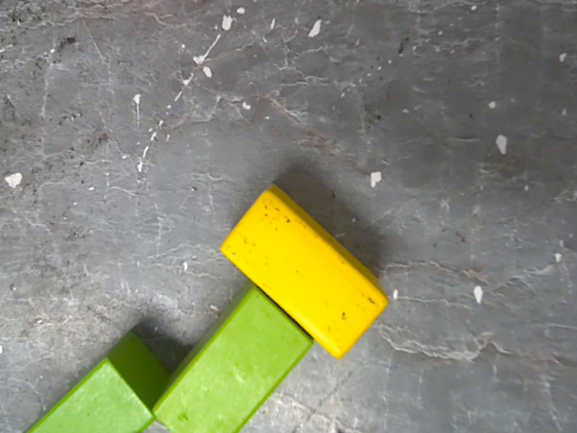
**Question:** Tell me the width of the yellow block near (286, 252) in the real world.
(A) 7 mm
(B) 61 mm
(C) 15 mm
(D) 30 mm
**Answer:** D

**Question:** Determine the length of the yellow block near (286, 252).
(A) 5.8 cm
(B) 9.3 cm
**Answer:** A

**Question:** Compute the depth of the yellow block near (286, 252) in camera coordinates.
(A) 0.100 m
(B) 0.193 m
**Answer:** B

